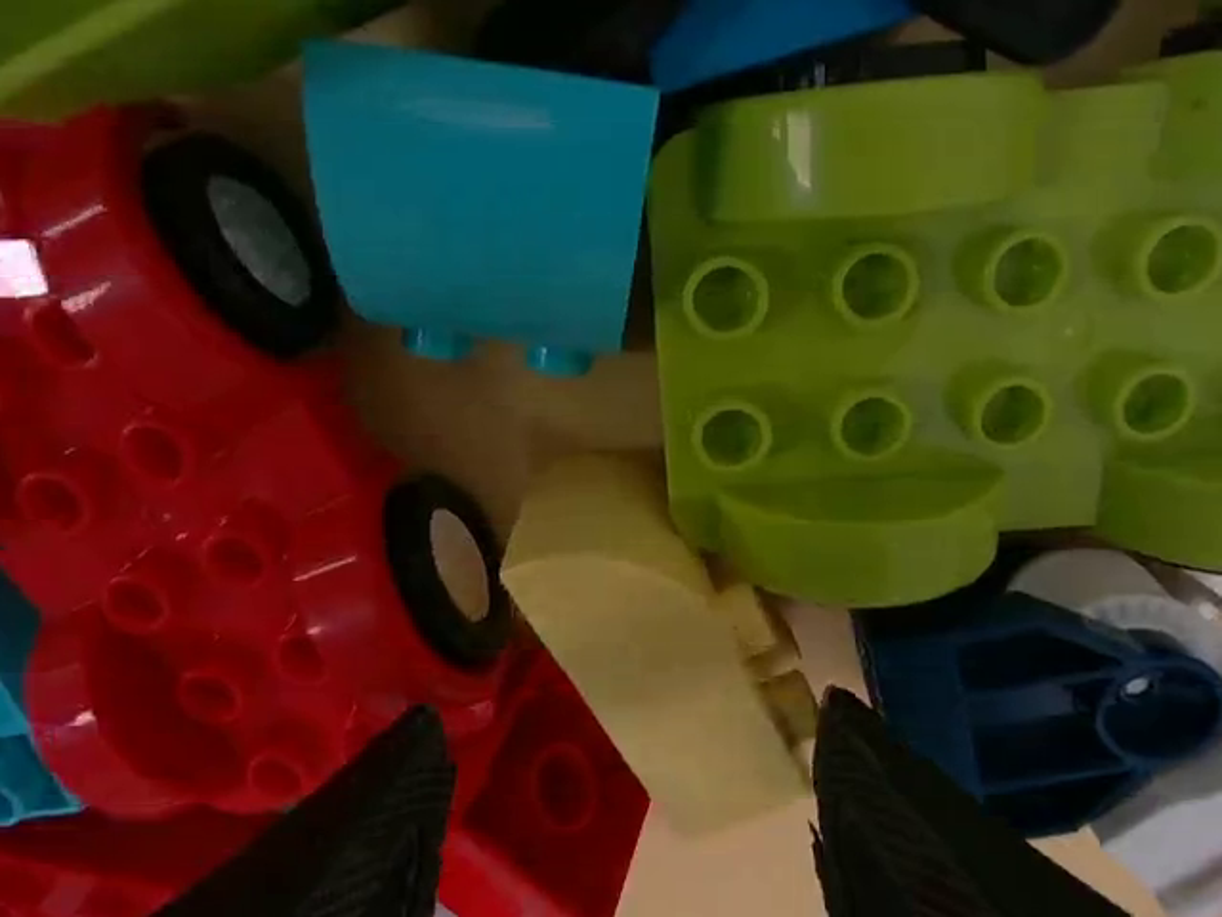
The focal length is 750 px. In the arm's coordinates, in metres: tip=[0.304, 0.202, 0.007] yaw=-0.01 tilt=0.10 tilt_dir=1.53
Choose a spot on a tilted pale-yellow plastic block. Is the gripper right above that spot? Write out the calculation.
Tilted pale-yellow plastic block: pixel (650, 669)
Going straight down, the gripper lands at: (631, 736)
Error right in the image ~ 0.002 m
Error up in the image ~ 0.011 m
Image right, in the arm's axes = (cos(yaw), sin(yaw)) = (cos(-0.01), sin(-0.01)) = (1.000, -0.010)
Image up, in the arm's axes = (-sin(yaw), cos(yaw)) = (0.010, 1.000)
Move = error right * image right + error up * image up = 0.002 * (1.000, -0.010) + 0.011 * (0.010, 1.000) = (0.002, 0.011) m
Goal = tip + move = (0.304, 0.202) + (0.002, 0.011) = (0.306, 0.213) m
Distance to move = sqrt(0.002**2 + 0.011**2) = 0.011 m
Lined up (within 0.02 m)? 0.011 < 0.02, so yes
